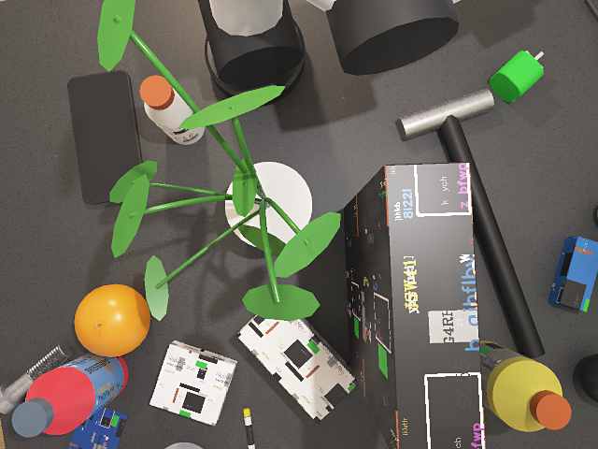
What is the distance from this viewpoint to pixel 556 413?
43.4 centimetres

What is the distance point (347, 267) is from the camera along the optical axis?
0.590 m

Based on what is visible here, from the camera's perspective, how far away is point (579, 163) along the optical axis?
0.613 m

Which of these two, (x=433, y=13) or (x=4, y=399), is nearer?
(x=433, y=13)

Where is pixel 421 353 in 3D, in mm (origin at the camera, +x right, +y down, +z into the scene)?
(75, 79, 311)

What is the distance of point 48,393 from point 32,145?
30.8cm

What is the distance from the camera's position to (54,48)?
2.037ft

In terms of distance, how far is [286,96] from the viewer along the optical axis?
0.617 metres

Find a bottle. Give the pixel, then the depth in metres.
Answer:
(70, 395), 0.469 metres

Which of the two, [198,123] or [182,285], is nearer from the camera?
[198,123]

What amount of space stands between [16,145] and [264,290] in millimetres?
469

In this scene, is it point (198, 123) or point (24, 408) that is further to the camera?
point (24, 408)

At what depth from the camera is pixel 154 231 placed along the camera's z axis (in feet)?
1.992

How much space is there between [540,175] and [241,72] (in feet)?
1.232

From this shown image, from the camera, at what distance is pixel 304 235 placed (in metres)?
0.324

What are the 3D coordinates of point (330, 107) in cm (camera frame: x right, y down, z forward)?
(3.8, -14.3, 61.7)

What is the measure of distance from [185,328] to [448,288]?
0.375m

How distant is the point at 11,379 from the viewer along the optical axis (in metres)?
0.596
